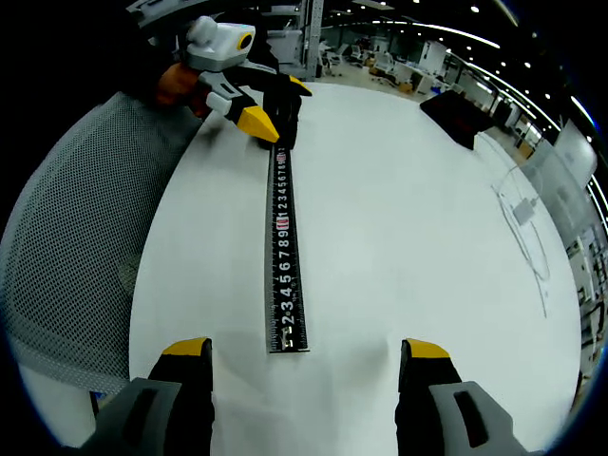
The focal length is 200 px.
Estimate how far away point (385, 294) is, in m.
0.152
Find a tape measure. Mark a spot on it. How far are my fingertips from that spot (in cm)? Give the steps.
Where the fingertips would meet: pixel (312, 333), depth ≈ 12.5 cm
Tape measure: pixel (283, 284), depth ≈ 13.7 cm
Ahead = object depth - fingertip depth = 13.7 - 12.5 = 1.2 cm
Right of the fingertips ≈ -2.0 cm
Down from the fingertips ≈ -3.2 cm
Straight-line distance = √(ahead² + right² + down²) = √(1.2² + (-2.0)² + (-3.2)²) = 4.0 cm
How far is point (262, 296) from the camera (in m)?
0.144
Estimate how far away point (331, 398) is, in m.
0.109
